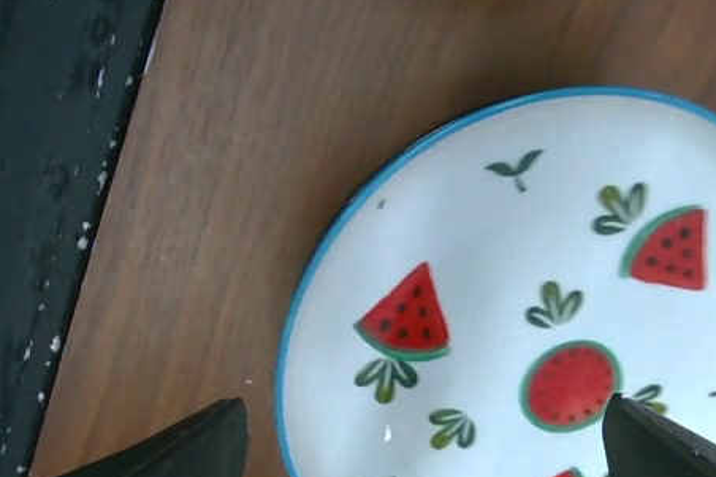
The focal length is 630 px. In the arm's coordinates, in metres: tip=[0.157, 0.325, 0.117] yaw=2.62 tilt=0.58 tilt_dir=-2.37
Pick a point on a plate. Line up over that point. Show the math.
Plate: at (572, 248)
Going straight down, the gripper lands at: (390, 324)
Gap right in the image ≈ 0.064 m
Gap up in the image ≈ 0.024 m
Image right, in the arm's axes = (cos(yaw), sin(yaw)) = (cos(2.62), sin(2.62)) = (-0.867, 0.498)
Image up, in the arm's axes = (-sin(yaw), cos(yaw)) = (-0.498, -0.867)
Move = gap right × image right + gap up × image up = 0.064 × (-0.867, 0.498) + 0.024 × (-0.498, -0.867) = (-0.067, 0.011) m
Goal = tip + move = (0.157, 0.325) + (-0.067, 0.011) = (0.090, 0.336) m
Distance to move = √((-0.067)² + 0.011²) = 0.068 m
Lined up before the move (within 0.02 m)? 0.068 ≥ 0.02, so no
